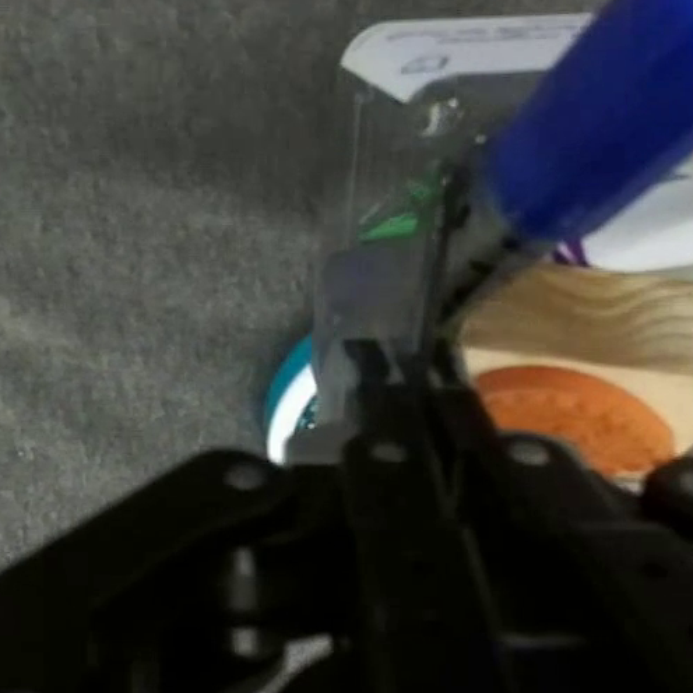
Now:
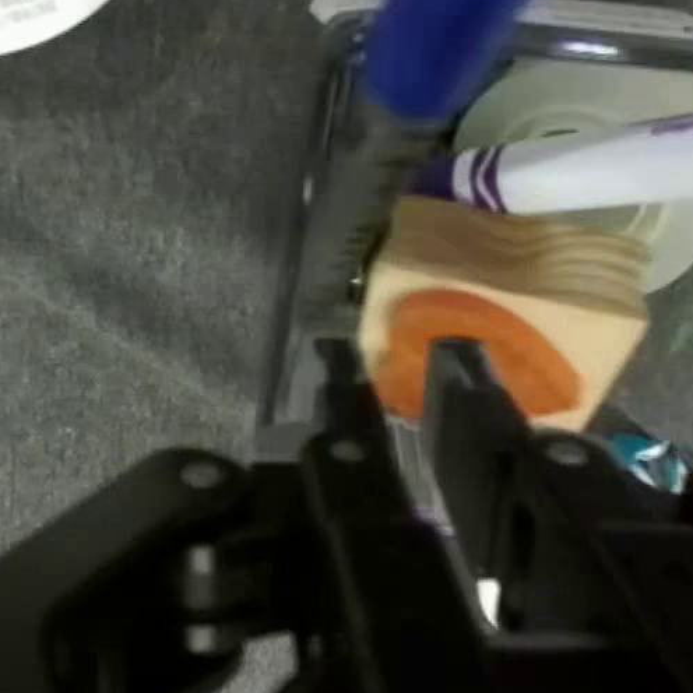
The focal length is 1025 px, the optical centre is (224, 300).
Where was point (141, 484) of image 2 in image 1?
on the gripper
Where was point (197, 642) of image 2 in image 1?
on the gripper
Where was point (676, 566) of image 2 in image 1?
on the gripper
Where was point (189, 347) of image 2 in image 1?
out of view
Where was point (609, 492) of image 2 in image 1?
on the gripper
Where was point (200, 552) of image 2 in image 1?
on the gripper
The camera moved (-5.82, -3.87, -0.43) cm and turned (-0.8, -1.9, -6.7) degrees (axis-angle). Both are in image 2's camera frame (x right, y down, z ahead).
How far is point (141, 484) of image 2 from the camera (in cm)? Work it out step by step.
Match in image 1: it moves with the camera, so can't triangulate
Depth ~ 11.8 cm
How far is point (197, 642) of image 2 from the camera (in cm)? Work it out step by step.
Match in image 1: it moves with the camera, so can't triangulate
Depth ~ 12.1 cm
